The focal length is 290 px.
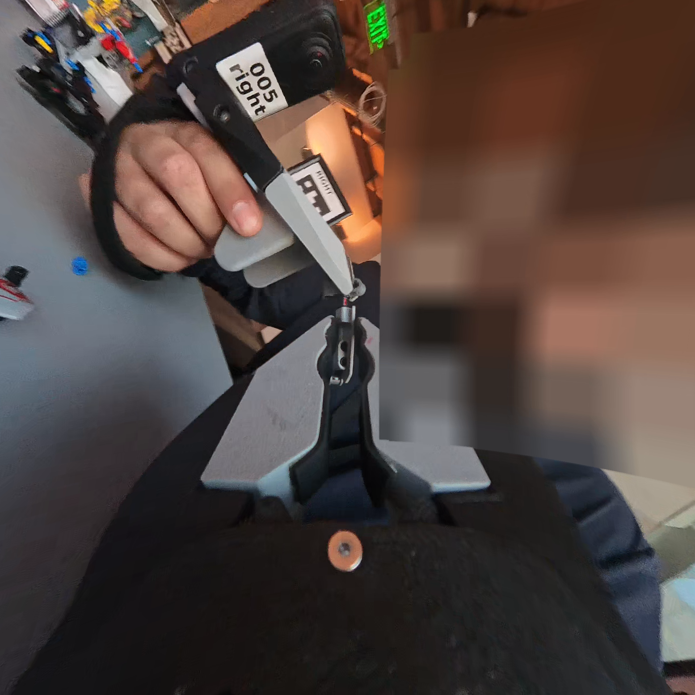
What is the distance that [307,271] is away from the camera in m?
0.43

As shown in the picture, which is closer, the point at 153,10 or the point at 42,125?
the point at 42,125

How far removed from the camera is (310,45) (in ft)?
0.58

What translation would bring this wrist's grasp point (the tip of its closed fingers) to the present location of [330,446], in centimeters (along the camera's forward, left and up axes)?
(16.2, 1.8, -12.1)

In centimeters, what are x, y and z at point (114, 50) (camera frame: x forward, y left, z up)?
(31.5, 25.2, 32.2)

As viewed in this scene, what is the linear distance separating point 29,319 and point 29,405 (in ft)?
0.15

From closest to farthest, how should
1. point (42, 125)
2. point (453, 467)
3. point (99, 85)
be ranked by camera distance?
point (453, 467) < point (42, 125) < point (99, 85)

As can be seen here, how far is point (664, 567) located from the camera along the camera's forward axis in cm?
168.8

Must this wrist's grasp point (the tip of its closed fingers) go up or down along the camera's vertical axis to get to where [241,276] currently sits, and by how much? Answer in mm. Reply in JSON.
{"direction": "up", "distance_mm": 86}

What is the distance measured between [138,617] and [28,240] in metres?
0.20

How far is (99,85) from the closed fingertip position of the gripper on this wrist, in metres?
0.71

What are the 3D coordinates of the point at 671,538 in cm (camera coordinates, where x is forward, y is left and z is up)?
(176.2, -195.9, -115.2)

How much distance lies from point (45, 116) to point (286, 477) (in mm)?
391

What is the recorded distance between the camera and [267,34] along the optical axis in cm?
16.8

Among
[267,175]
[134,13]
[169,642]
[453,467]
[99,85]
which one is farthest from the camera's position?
[134,13]

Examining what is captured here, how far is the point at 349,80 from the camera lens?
4.26 metres

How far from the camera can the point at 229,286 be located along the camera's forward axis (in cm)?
40.4

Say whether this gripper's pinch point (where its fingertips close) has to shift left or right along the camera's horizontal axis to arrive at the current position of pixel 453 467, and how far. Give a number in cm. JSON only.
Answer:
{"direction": "right", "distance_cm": 2.5}

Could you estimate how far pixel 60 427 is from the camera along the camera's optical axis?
11.5 cm

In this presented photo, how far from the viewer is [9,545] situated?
0.276ft

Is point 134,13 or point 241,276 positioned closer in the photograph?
point 241,276

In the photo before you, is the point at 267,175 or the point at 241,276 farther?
the point at 241,276

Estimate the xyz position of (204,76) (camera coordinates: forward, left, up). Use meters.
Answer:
(0.143, 0.070, 0.133)

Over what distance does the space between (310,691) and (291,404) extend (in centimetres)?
5.6

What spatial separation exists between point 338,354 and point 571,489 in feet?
0.91

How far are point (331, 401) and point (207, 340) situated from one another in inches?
5.66

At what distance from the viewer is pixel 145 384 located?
6.76 inches
